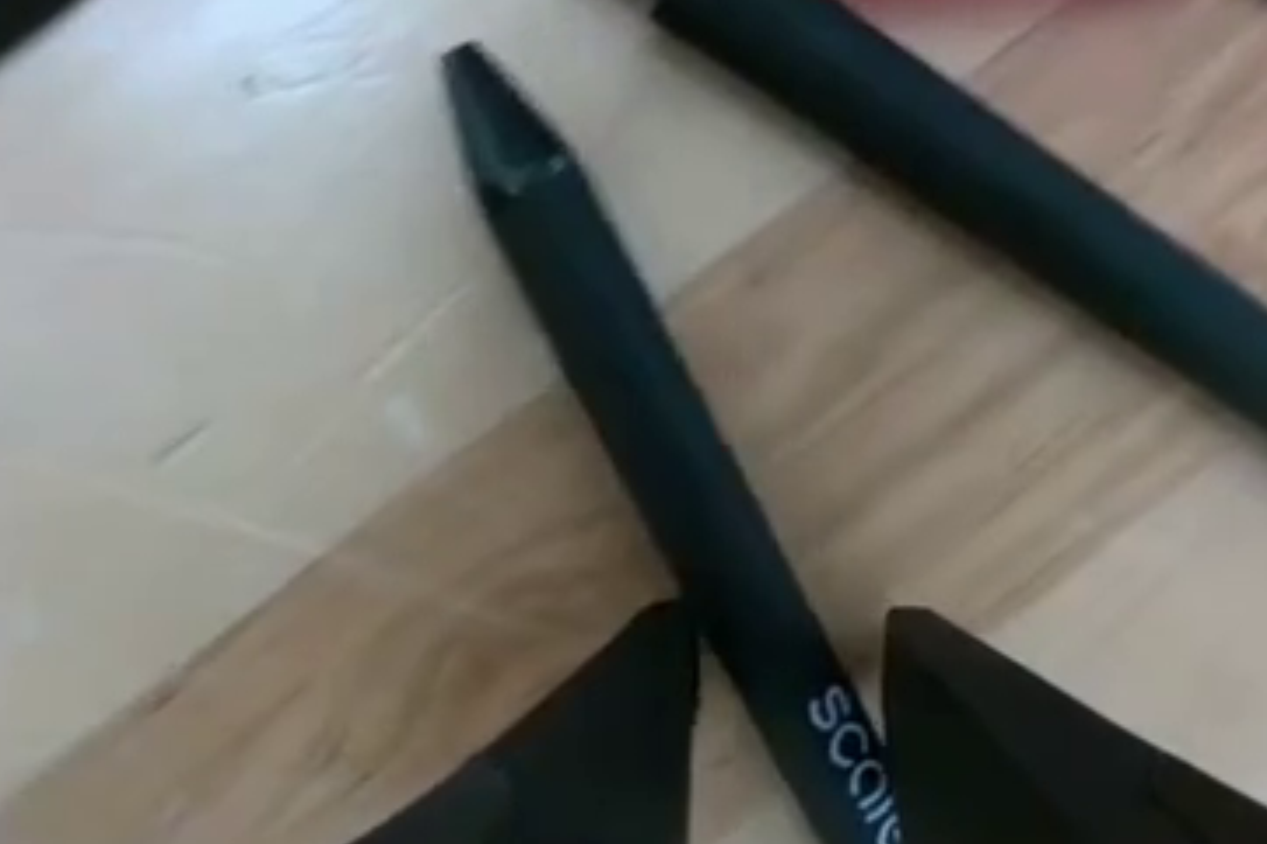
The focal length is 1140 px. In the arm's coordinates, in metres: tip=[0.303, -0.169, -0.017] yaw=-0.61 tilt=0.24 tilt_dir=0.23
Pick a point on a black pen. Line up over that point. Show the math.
Black pen: at (673, 460)
Spot straight below the gripper: (792, 667)
Error right in the image ≈ -0.012 m
Error up in the image ≈ 0.023 m
Image right, in the arm's axes = (cos(yaw), sin(yaw)) = (cos(-0.61), sin(-0.61)) = (0.820, -0.573)
Image up, in the arm's axes = (-sin(yaw), cos(yaw)) = (0.573, 0.820)
Move = error right · image right + error up · image up = -0.012 · (0.820, -0.573) + 0.023 · (0.573, 0.820) = (0.003, 0.026) m
Goal = tip + move = (0.303, -0.169) + (0.003, 0.026) = (0.306, -0.143) m
Length of the move = √(0.003² + 0.026²) = 0.026 m
Already lined up (within 0.02 m)? 0.026 ≥ 0.02, so no
